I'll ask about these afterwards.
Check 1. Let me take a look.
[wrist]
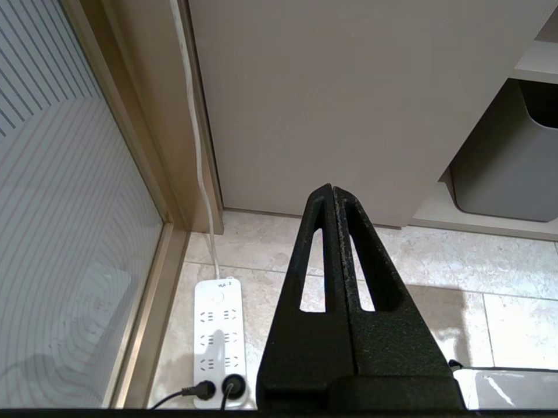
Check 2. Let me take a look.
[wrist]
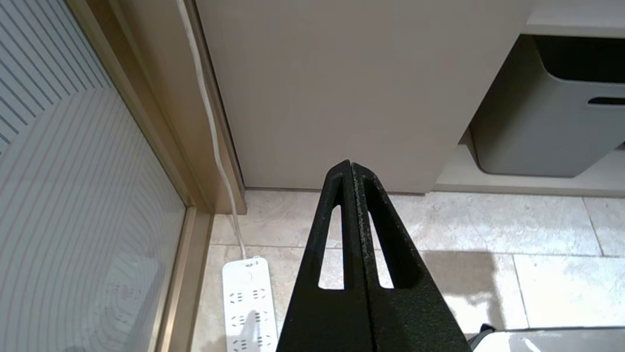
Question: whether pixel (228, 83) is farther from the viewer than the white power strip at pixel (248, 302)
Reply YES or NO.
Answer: NO.

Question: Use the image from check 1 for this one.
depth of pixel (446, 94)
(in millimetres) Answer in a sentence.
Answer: In camera coordinates, pixel (446, 94) has a depth of 504 mm.

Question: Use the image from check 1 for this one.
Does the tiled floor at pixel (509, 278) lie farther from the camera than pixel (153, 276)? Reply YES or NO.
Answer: YES.

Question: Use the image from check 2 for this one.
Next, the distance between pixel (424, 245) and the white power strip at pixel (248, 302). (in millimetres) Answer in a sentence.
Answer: As the crow flies, pixel (424, 245) to the white power strip at pixel (248, 302) is 379 mm.

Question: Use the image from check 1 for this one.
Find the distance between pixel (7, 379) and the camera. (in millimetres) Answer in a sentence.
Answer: The camera is separated from pixel (7, 379) by 338 mm.

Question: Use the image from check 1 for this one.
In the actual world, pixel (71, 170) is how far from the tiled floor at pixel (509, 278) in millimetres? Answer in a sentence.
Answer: The direct distance between pixel (71, 170) and the tiled floor at pixel (509, 278) works out to 842 mm.

